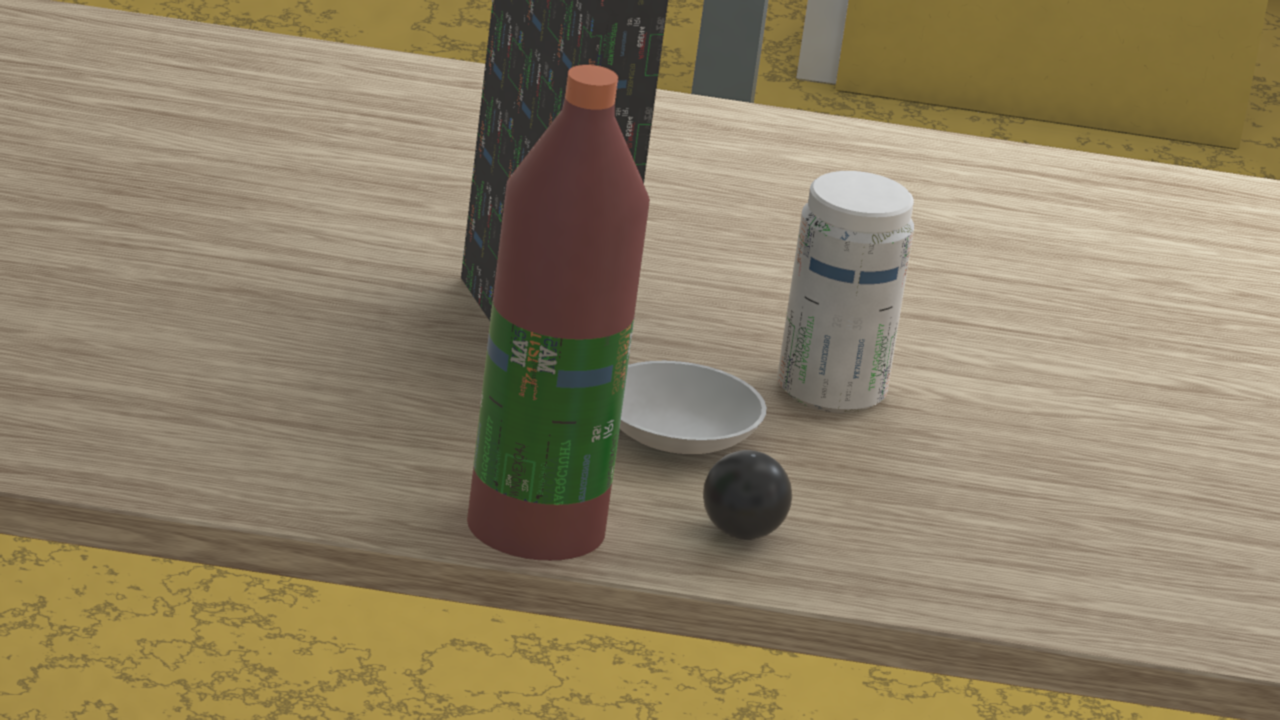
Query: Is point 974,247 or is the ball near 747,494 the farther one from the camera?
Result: Point 974,247
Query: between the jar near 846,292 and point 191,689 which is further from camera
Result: Point 191,689
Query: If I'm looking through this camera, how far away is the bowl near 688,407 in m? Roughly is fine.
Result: 3.1 meters
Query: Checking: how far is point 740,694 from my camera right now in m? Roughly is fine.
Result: 4.3 meters
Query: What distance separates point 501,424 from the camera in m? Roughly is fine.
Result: 2.9 meters
